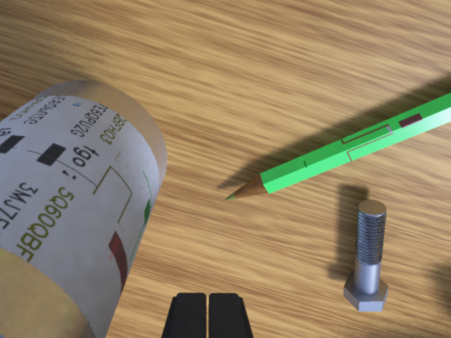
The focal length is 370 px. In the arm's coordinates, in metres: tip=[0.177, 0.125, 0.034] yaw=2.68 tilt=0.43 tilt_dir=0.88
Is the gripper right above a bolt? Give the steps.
Bolt: pixel (368, 259)
Where the gripper would land: (219, 223)
Error right in the picture ≈ 0.059 m
Error up in the picture ≈ -0.003 m
Picture right, in the arm's axes = (cos(yaw), sin(yaw)) = (cos(2.68), sin(2.68)) = (-0.895, 0.445)
Picture up, in the arm's axes = (-sin(yaw), cos(yaw)) = (-0.445, -0.895)
Move = error right × picture right + error up × picture up = 0.059 × (-0.895, 0.445) + (-0.003) × (-0.445, -0.895) = (-0.051, 0.029) m
Goal = tip + move = (0.177, 0.125) + (-0.051, 0.029) = (0.126, 0.154) m
Length of the move = √((-0.051)² + 0.029²) = 0.059 m
Lined up (within 0.02 m)? 0.059 ≥ 0.02, so no
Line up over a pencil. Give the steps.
Pencil: pixel (350, 148)
Where the gripper would land: (219, 223)
Error right in the picture ≈ 0.044 m
Error up in the picture ≈ 0.044 m
Picture right, in the arm's axes = (cos(yaw), sin(yaw)) = (cos(2.68), sin(2.68)) = (-0.895, 0.445)
Picture up, in the arm's axes = (-sin(yaw), cos(yaw)) = (-0.445, -0.895)
Move = error right × picture right + error up × picture up = 0.044 × (-0.895, 0.445) + 0.044 × (-0.445, -0.895) = (-0.059, -0.020) m
Goal = tip + move = (0.177, 0.125) + (-0.059, -0.020) = (0.118, 0.105) m
Length of the move = √((-0.059)² + (-0.020)²) = 0.062 m
Already lined up (within 0.02 m)? 0.062 ≥ 0.02, so no
